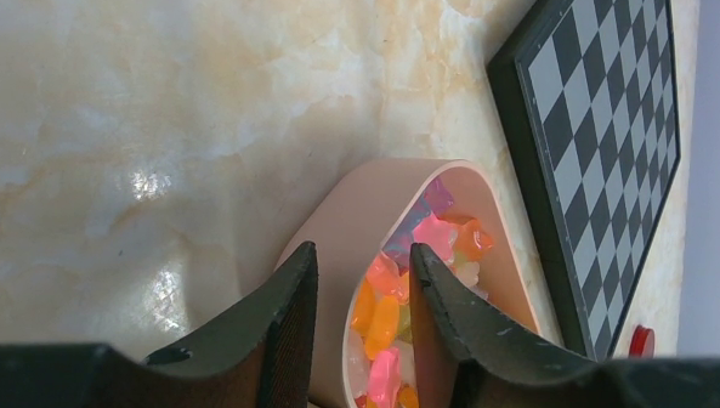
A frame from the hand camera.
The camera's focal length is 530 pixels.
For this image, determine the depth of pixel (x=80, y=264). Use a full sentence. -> The depth of pixel (x=80, y=264) is 0.134 metres.
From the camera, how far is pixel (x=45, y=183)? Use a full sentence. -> In this image, the depth of pixel (x=45, y=183) is roughly 0.126 metres.
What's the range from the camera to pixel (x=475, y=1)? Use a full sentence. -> The photo places pixel (x=475, y=1) at a depth of 0.262 metres.
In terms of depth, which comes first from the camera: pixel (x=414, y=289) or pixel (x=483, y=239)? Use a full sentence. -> For pixel (x=414, y=289) versus pixel (x=483, y=239), closer to the camera is pixel (x=414, y=289).
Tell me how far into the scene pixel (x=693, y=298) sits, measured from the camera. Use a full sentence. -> Pixel (x=693, y=298) has a depth from the camera of 0.842 metres.
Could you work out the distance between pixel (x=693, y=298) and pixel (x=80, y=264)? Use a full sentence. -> Pixel (x=693, y=298) and pixel (x=80, y=264) sit about 0.946 metres from each other.
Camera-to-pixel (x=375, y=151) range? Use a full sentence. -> Pixel (x=375, y=151) appears at a camera distance of 0.218 metres.
